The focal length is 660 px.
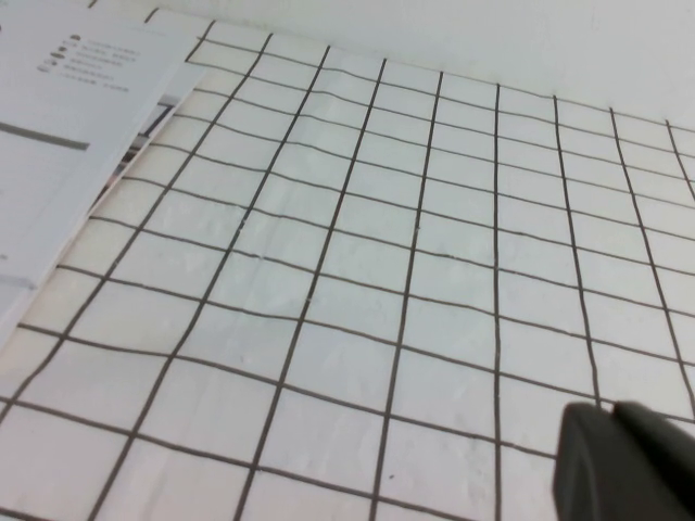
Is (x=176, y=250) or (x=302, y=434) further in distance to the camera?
(x=176, y=250)

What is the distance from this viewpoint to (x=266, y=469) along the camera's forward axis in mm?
259

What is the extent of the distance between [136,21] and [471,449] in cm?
42.3

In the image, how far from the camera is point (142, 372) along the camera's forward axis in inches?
11.03

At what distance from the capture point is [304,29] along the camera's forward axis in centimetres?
55.5

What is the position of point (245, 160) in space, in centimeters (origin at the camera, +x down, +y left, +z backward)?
(-7.2, 6.2, -41.2)

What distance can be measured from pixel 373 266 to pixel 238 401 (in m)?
0.116

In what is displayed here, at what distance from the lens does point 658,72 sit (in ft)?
1.766

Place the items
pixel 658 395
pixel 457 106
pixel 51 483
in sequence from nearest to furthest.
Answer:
1. pixel 51 483
2. pixel 658 395
3. pixel 457 106

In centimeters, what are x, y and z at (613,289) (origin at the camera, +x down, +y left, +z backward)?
(0.8, -15.5, -38.5)

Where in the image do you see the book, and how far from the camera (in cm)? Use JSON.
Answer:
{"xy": [65, 121], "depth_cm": 39.3}

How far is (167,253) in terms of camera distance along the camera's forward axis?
33.7cm

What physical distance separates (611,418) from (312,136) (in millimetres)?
366

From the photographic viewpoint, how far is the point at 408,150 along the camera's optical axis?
1.497 feet

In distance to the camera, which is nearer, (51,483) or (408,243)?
(51,483)

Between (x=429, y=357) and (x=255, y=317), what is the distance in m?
0.086

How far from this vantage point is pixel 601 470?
9.1 centimetres

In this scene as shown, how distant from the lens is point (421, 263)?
37.0cm
